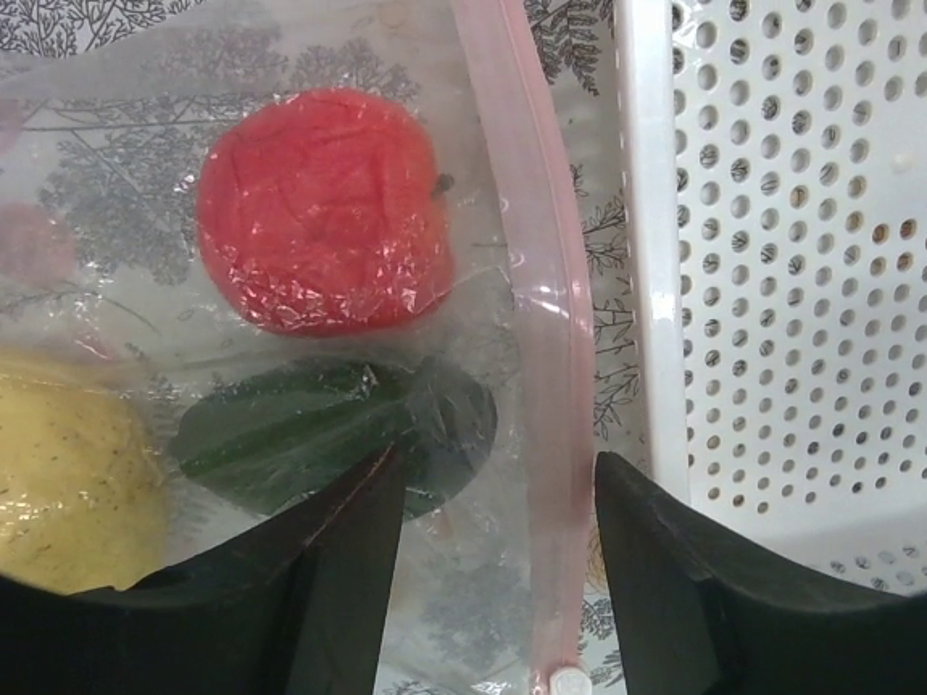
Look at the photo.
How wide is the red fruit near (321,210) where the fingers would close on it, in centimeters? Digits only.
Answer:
5.9
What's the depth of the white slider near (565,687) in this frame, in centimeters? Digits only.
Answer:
20.8
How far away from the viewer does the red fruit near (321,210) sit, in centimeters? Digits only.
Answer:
14.9
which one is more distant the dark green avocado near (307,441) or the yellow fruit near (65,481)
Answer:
dark green avocado
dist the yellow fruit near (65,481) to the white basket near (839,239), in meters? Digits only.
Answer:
0.253
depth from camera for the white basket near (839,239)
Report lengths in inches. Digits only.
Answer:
8.8
